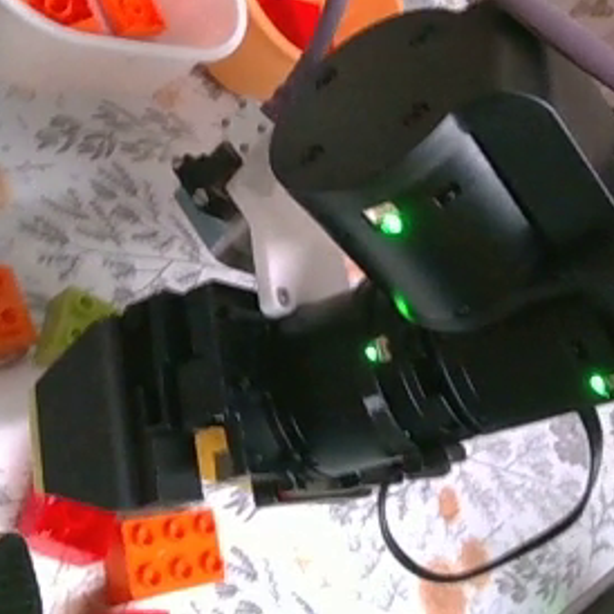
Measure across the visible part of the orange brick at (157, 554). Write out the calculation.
Real size ≈ 4.9 cm
Opposite edges: (106, 565), (218, 542)
Size in the image = √((218 − 106)² + (565 − 542)²) = 114 px
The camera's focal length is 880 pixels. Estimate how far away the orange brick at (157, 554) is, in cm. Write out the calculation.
Distance = focal length × real size ÷ size in the image = 880 × 4.9 ÷ 114 = 37.8 cm
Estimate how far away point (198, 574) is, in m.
0.370
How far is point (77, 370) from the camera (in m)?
0.275
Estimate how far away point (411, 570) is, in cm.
47.4
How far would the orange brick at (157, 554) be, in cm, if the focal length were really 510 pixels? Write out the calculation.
Distance = focal length × real size ÷ size in the image = 510 × 4.9 ÷ 114 = 21.9 cm
